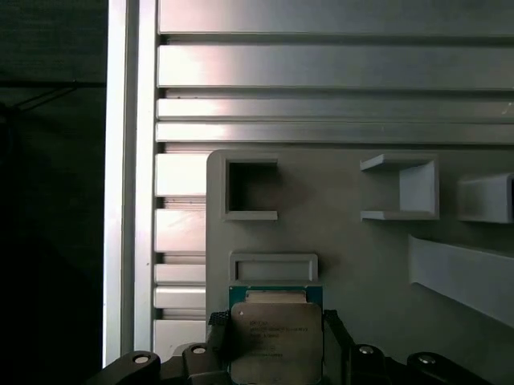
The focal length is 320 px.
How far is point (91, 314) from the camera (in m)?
1.057
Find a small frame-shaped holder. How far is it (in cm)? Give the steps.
Pixel: (418, 168)
Endpoints: (399, 153), (399, 220)
Size in the image = 220 - 153 = 67 px
Actual size ≈ 3.8 cm
Distance from the camera = focal length * actual size / size in the image = 320 * 3.8 / 67 = 18.1 cm
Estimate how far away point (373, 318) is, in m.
0.219
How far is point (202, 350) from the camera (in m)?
0.115
